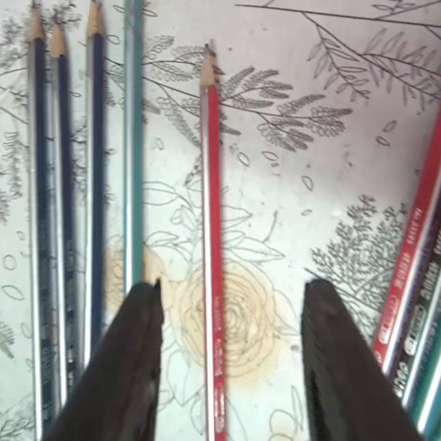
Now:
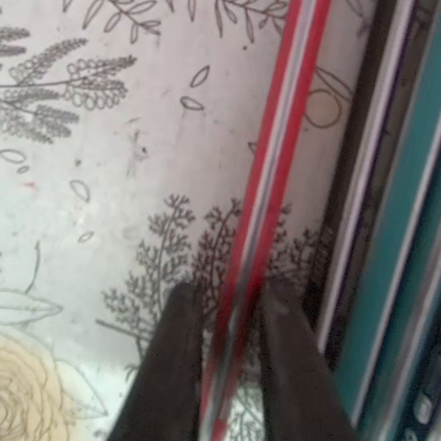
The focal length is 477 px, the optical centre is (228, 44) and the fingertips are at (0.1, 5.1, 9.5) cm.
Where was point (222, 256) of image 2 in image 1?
[391, 238]
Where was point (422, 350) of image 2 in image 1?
out of view
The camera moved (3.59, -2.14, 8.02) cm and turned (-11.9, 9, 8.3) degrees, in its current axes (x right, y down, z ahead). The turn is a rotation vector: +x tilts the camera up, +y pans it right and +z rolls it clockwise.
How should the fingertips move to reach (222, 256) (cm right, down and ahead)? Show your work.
In image 1: (391, 238)
Lens distortion: small
Without the rotation = (391, 238) rotated by (11.9, -9, -8.3) degrees = (321, 107)
Disparity in y = 107 - 256 = -149 px
Pixels from centre = 107 - 44 = 63 px
Depth = (focal length * move down - pixels from centre * move ahead) / disparity = (477 * (-2.14) - 63 * 8.02) / (-149) = (-1020.78 - 505.26) / (-149) = -1526.04 / (-149) = 10.2 cm
Right of the camera: about -0.1 cm
Down from the camera: about 4.2 cm
Offset = (right, down, depth) - fingertips = (-0.1, 4.2, 10.2) - (0.1, 5.1, 9.5) = (-0.2, -0.9, 0.7) cm
Between the fingers? maybe
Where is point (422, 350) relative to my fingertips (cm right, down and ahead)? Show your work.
In image 1: out of view, so can't triangulate
Depth: about 9.2 cm
Right of the camera: about 3.7 cm
Down from the camera: about 5.5 cm
Offset = (right, down, depth) - fingertips = (3.7, 5.5, 9.2) - (0.1, 5.1, 9.5) = (3.6, 0.4, -0.3) cm
Between the fingers? maybe
